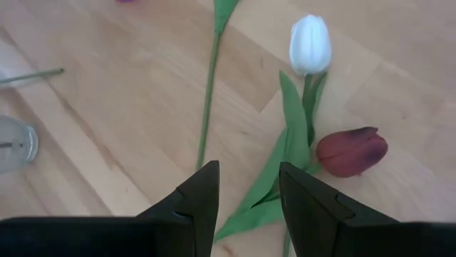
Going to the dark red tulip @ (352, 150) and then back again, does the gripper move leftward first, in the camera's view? no
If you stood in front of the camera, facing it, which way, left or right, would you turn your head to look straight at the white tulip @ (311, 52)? left
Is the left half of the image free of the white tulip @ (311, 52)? yes
